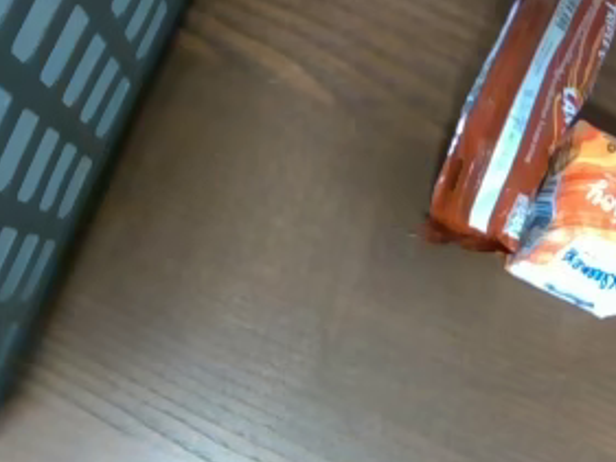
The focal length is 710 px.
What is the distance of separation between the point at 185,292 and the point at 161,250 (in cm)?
2.3

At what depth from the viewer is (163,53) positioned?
1.171 feet

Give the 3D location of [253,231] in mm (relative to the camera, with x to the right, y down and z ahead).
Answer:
(-25, 0, 341)

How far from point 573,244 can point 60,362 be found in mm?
238

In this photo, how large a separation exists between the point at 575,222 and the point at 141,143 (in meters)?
0.20

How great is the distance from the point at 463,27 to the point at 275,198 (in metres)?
0.13

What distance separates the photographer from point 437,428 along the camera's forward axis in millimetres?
323

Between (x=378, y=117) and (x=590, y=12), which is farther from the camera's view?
(x=378, y=117)

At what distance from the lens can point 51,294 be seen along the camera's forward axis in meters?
0.34

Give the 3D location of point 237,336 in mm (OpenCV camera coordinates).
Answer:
(-32, 49, 334)

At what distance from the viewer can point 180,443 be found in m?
0.33

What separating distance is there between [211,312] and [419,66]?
155 millimetres

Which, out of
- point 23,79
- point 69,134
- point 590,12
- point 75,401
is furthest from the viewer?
point 75,401

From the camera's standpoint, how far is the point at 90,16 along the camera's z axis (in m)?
0.24

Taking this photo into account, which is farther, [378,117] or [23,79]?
[378,117]

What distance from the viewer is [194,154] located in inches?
13.72

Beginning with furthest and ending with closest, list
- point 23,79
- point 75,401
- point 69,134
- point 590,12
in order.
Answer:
1. point 75,401
2. point 590,12
3. point 69,134
4. point 23,79

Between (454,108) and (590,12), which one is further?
(454,108)

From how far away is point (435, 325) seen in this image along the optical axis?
1.083 feet

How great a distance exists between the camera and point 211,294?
338 mm

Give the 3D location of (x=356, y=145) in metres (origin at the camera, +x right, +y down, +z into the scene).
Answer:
(0.024, -0.041, 0.345)

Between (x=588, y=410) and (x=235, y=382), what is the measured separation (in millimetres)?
165

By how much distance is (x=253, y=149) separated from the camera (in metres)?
0.35
